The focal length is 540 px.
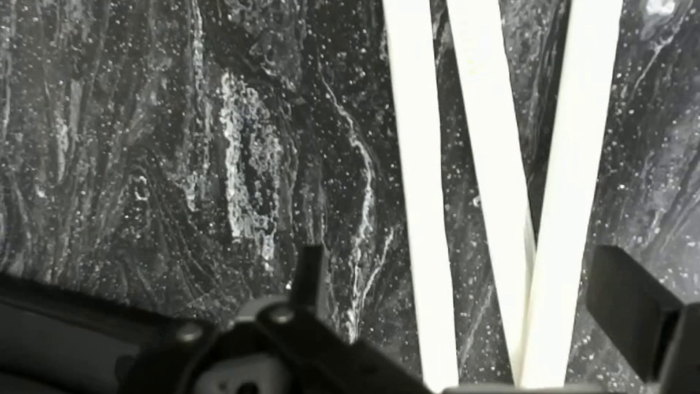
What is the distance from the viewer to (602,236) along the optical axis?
0.211 metres

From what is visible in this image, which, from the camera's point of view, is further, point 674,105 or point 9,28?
point 9,28

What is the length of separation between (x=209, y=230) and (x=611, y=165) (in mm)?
203

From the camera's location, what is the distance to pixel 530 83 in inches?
8.23

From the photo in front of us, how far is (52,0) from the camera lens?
0.306m

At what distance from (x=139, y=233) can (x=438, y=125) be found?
0.195 m

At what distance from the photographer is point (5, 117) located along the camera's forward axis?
0.348 metres

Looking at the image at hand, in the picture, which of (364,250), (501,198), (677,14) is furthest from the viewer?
(364,250)

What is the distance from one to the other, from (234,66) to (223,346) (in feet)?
0.594

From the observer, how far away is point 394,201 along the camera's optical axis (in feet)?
0.806

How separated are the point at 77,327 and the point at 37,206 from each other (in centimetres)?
8.6

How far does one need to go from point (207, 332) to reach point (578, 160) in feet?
0.515

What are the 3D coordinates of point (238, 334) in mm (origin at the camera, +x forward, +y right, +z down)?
(119, -25, 31)

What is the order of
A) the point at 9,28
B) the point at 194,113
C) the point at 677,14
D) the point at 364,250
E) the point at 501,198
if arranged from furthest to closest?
the point at 9,28 → the point at 194,113 → the point at 364,250 → the point at 501,198 → the point at 677,14

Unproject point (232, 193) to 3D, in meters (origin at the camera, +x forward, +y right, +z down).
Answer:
(0.284, -0.062, -0.002)

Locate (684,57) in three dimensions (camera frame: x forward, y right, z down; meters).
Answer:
(0.186, 0.115, -0.048)

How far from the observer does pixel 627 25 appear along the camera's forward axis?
0.190 m

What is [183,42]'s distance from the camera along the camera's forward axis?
273 millimetres

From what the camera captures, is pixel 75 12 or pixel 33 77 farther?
pixel 33 77

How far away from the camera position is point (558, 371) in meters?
0.229

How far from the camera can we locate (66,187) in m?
0.340

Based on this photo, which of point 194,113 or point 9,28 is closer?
point 194,113

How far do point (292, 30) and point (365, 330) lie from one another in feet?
0.491
